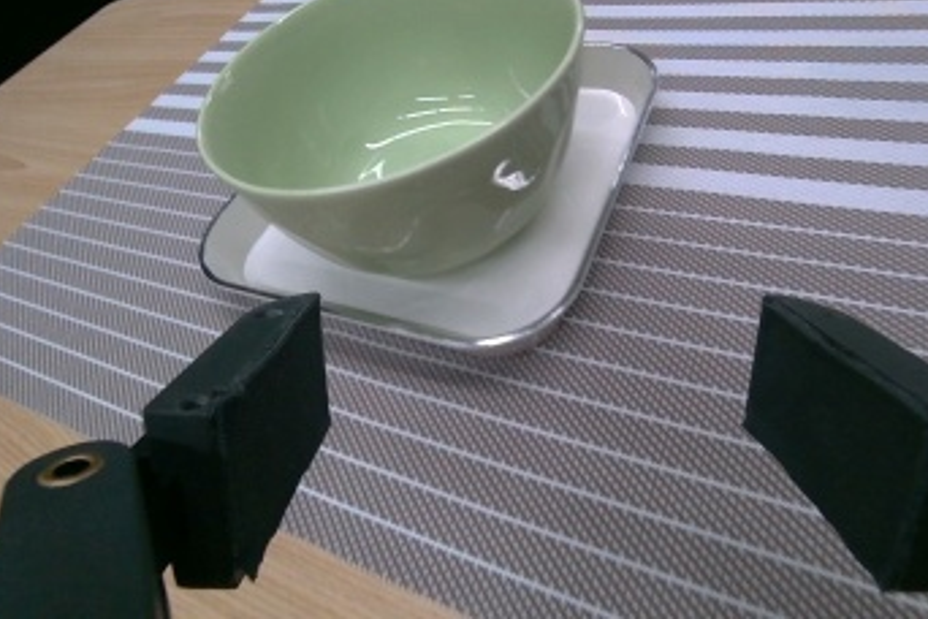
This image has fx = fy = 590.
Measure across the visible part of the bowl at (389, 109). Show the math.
Physical size ≈ 11.7 cm
Opposite edges: (199, 122), (571, 122)
Size in the image = 571 - 199 = 372 px
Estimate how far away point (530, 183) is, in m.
0.177
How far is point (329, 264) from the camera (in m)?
0.227
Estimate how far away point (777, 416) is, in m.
0.088
